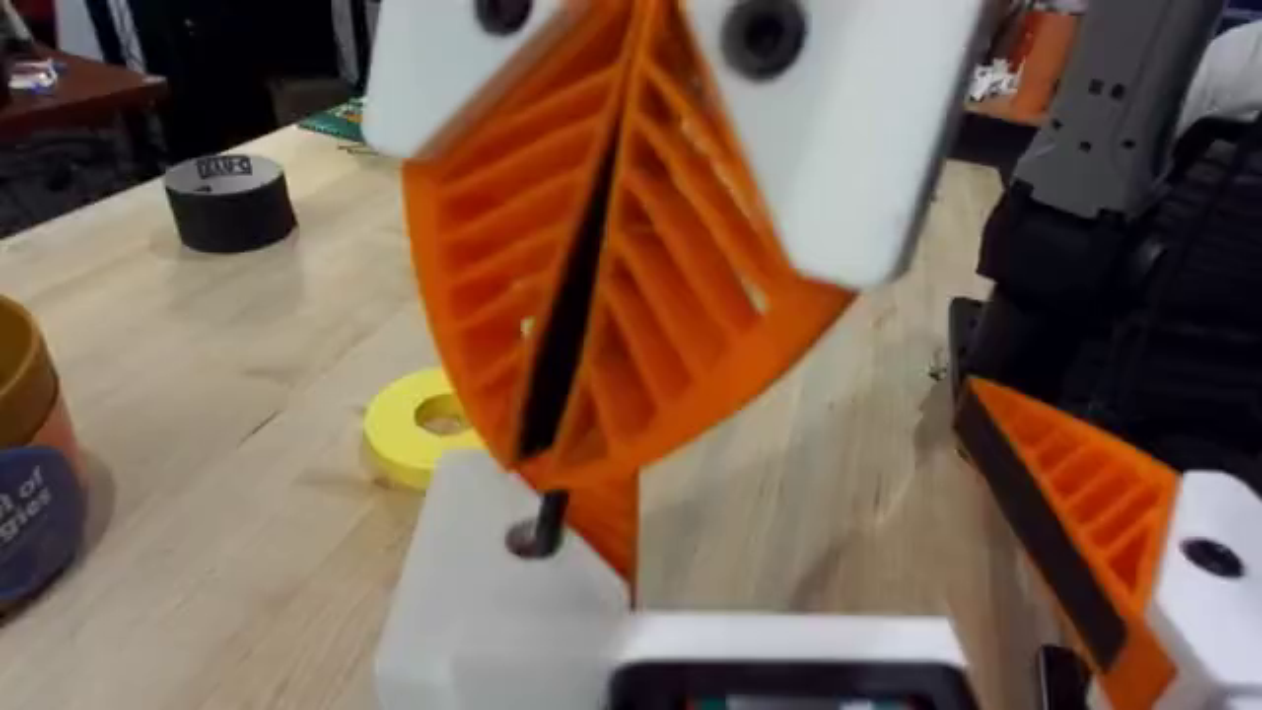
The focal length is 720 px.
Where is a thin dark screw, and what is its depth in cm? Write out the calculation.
Position in the image: (533, 533)
Edges: (517, 555), (567, 505)
Apparent size = √((567 - 517)² + (555 - 505)²) = 71 px
Actual size ≈ 1.2 cm
Depth = focal length · actual size / apparent size = 720 · 1.2 / 71 = 12.2 cm
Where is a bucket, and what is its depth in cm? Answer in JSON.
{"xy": [30, 474], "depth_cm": 28.3}
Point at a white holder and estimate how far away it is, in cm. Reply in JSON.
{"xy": [484, 604], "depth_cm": 11.3}
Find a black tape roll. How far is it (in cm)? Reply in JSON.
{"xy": [225, 198], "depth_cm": 54.3}
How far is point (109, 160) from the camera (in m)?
2.715
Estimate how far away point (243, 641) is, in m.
0.300
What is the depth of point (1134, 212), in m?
0.359
